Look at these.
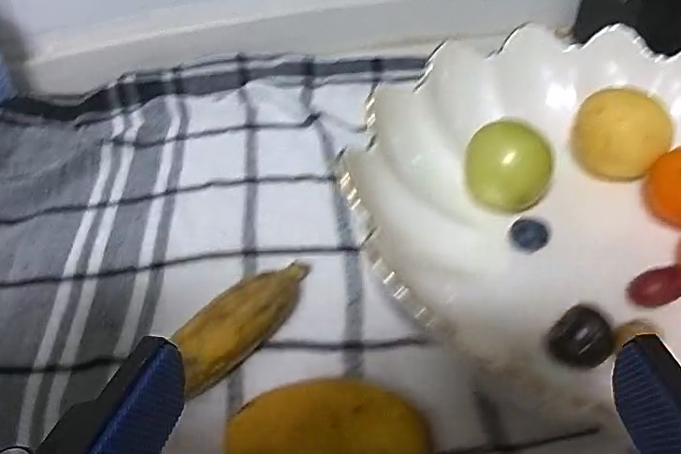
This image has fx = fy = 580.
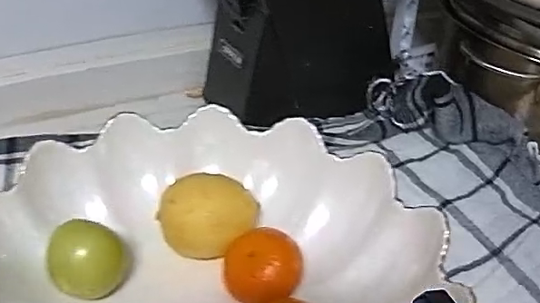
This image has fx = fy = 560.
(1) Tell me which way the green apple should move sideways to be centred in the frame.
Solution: right
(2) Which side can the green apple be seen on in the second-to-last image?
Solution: right
